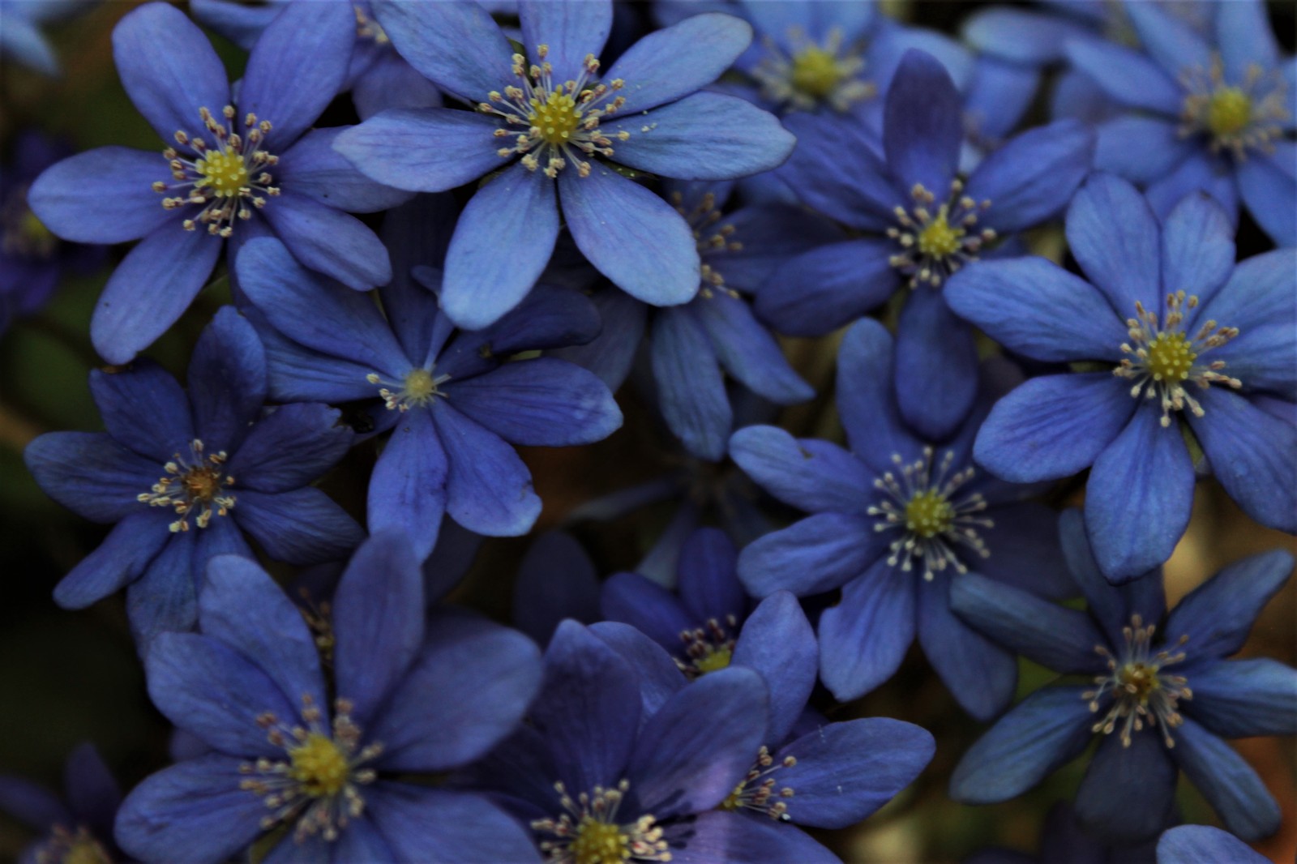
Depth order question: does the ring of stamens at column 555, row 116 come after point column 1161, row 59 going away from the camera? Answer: No.
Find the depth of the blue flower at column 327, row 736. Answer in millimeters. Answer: 107mm.
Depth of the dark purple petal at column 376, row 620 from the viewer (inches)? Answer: 4.1in.
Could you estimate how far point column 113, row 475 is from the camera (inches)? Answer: 4.6in.
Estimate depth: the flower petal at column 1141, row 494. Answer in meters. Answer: 0.114m.
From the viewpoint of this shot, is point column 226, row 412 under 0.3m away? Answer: Yes.
